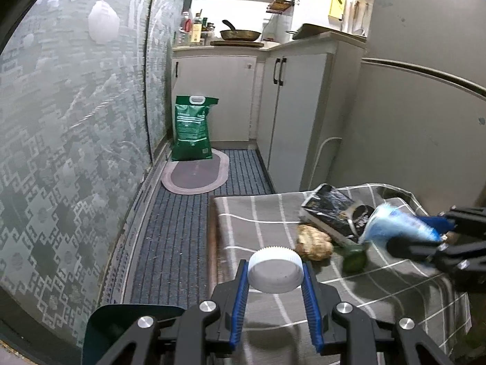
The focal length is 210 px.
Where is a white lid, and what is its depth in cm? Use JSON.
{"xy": [276, 270], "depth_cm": 10.8}
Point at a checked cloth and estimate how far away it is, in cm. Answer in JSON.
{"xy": [363, 295], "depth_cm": 16.7}
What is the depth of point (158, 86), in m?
0.955
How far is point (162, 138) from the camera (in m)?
1.181
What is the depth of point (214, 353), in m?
0.065
